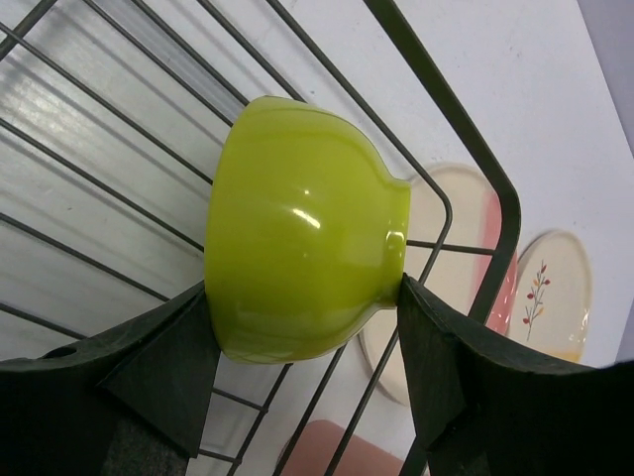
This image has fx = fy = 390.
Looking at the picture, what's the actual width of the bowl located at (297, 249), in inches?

Roughly 3 inches.

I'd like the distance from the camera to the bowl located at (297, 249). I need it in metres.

Depth: 0.11 metres.

